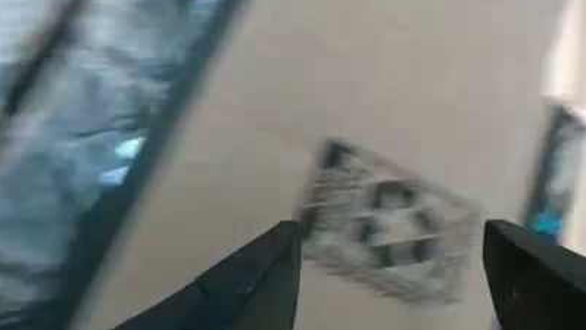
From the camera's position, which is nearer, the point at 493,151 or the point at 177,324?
the point at 177,324

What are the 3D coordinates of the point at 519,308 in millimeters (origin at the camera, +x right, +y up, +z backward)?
(43, -27, -85)

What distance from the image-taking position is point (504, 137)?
0.280m

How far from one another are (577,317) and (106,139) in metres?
0.194

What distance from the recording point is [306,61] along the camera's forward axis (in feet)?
0.809

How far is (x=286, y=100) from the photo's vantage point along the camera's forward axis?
0.240 metres

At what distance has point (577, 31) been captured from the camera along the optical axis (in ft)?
1.029

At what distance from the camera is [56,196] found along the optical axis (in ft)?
0.676

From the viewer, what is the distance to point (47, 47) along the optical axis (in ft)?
0.696

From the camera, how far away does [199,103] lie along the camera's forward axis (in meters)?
0.228

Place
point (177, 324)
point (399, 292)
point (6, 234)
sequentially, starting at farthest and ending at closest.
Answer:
point (399, 292) > point (6, 234) > point (177, 324)

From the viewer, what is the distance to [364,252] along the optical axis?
243 millimetres

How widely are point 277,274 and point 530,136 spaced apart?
25.8 cm

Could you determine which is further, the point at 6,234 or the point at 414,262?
the point at 414,262

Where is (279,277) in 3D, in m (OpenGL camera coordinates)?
(-0.002, -0.020, -0.085)

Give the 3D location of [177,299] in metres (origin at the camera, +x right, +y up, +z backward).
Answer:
(-0.016, -0.019, -0.070)

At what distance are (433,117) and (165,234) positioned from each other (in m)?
0.155

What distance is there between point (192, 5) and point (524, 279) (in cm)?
20.0

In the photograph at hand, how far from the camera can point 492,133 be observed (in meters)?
0.278

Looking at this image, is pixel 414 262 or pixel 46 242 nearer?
pixel 46 242

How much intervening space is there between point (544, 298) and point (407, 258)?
0.177 metres

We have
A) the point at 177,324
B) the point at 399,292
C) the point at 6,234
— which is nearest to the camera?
the point at 177,324

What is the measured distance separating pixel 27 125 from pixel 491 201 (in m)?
0.236
